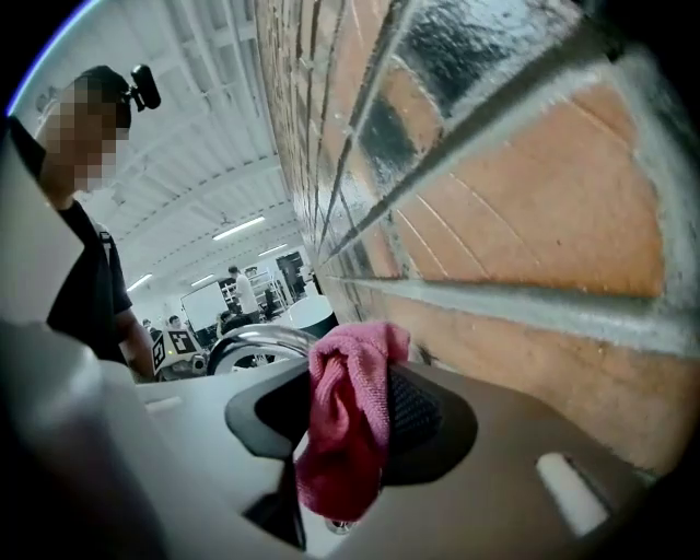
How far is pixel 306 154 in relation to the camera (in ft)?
0.86

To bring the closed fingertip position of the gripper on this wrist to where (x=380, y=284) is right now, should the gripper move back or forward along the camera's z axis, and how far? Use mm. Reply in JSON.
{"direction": "forward", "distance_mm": 69}

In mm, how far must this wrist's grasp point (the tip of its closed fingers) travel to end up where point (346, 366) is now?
28

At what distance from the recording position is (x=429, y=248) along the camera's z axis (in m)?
0.08

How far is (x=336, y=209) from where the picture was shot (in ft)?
0.73

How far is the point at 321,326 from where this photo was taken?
2007 mm

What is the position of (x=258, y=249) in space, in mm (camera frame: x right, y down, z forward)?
(-2326, -689, 3773)

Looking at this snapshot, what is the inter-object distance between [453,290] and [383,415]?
7.3 centimetres

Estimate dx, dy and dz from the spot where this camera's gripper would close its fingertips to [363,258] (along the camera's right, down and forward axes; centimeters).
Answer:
(2.1, -7.5, 8.8)

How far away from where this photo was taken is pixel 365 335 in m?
0.09

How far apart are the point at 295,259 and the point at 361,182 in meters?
4.27

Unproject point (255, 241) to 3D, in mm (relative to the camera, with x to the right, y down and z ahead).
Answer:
(-2348, -885, 3639)

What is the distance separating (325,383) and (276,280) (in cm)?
462.7

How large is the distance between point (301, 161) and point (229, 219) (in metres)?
3.88

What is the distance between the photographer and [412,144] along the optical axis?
0.06 meters

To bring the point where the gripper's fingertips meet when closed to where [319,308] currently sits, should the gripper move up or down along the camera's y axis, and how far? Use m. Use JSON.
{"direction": "down", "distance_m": 0.408}

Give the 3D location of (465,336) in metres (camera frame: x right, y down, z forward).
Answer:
(0.061, 0.032, 0.077)

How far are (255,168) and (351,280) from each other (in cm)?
283.6

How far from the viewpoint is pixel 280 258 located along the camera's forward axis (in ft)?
13.17

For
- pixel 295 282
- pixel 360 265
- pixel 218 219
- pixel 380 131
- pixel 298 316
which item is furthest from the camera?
pixel 295 282

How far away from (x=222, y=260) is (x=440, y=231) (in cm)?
480.5

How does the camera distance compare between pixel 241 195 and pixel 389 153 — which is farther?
pixel 241 195

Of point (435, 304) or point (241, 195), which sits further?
point (241, 195)

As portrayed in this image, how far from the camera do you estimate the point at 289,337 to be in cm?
12.3

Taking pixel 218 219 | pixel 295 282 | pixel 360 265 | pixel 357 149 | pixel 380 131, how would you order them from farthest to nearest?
pixel 295 282, pixel 218 219, pixel 360 265, pixel 357 149, pixel 380 131

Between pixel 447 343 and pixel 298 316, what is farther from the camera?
pixel 298 316

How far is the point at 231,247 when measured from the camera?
3.50m
